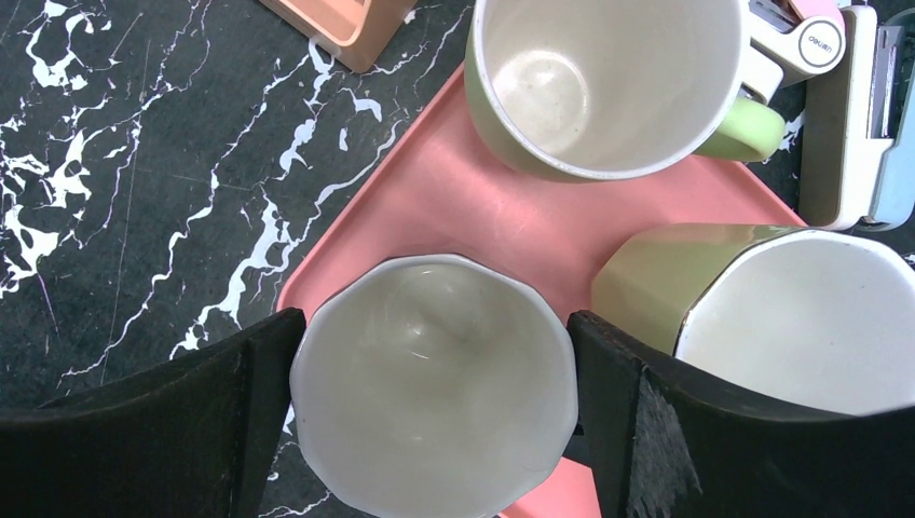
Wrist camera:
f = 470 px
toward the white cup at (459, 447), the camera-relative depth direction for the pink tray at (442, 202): closer
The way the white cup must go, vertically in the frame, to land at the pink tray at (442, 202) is up.
